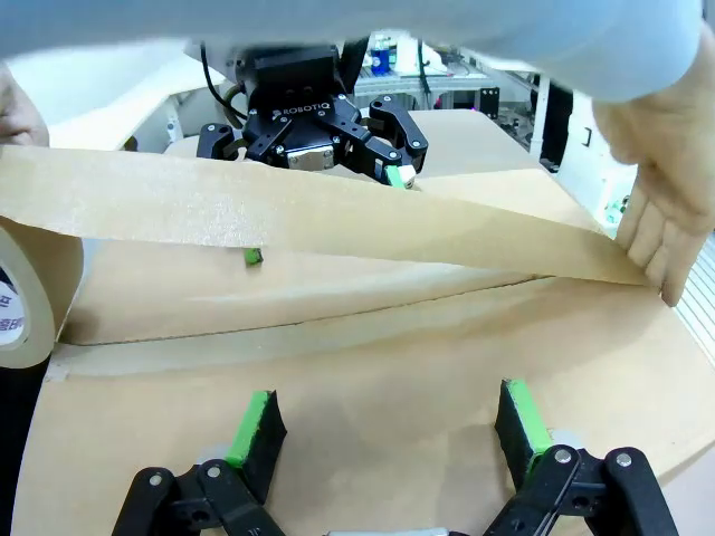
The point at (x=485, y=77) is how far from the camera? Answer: Depth: 1.073 m.
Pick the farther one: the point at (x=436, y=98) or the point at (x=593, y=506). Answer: The farther one is the point at (x=436, y=98).
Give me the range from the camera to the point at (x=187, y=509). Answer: 0.094 m or so.
